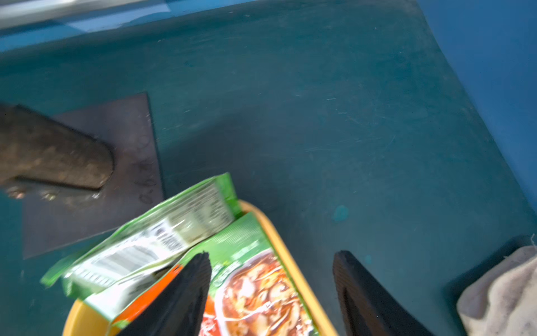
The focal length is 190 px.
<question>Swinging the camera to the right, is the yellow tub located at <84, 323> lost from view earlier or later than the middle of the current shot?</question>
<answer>earlier</answer>
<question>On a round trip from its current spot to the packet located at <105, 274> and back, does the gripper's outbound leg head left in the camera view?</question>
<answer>yes</answer>
